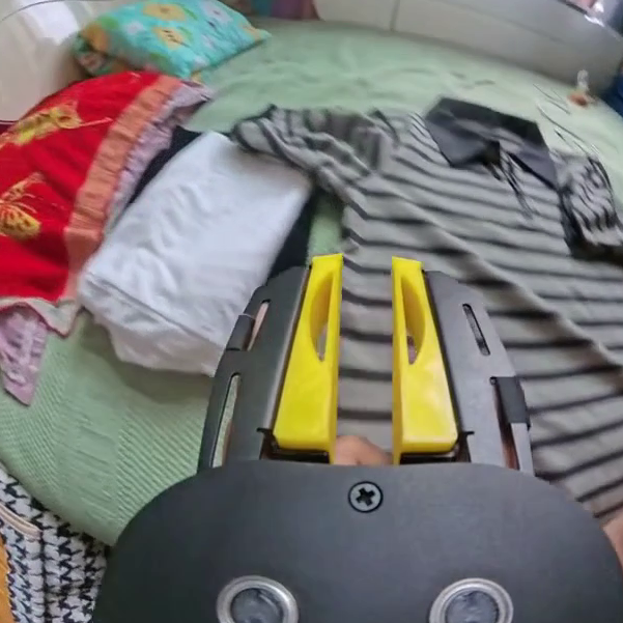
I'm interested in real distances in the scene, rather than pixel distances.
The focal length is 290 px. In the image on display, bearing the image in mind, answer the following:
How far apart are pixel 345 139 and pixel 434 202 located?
0.577 ft

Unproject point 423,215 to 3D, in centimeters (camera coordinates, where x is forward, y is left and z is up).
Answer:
(34.0, -14.1, 12.3)

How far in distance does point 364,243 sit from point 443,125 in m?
0.340

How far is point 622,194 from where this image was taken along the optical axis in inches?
15.66

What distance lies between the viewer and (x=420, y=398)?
70mm

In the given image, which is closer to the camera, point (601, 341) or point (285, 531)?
point (285, 531)

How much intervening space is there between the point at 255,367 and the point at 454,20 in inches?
68.39

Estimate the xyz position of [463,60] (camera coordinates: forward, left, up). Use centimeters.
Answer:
(79.1, -57.6, 101.8)

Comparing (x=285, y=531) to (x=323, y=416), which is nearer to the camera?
(x=285, y=531)

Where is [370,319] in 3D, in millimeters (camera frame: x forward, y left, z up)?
(293, -60, -9)

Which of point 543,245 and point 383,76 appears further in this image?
point 383,76

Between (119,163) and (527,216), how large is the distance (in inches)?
26.39

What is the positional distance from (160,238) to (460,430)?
340 millimetres

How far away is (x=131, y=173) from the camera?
416 mm

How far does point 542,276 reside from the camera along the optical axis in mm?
315

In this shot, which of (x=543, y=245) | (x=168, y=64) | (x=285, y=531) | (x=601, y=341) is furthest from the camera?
(x=168, y=64)

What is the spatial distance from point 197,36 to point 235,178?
619 millimetres

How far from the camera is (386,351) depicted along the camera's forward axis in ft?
0.917

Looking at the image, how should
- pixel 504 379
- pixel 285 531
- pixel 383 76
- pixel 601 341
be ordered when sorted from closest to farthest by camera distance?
pixel 285 531, pixel 504 379, pixel 601 341, pixel 383 76

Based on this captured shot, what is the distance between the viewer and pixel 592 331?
0.909 feet

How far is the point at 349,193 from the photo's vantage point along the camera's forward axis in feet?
1.107

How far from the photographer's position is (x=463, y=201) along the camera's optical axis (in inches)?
14.34

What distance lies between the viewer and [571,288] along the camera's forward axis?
1.002ft
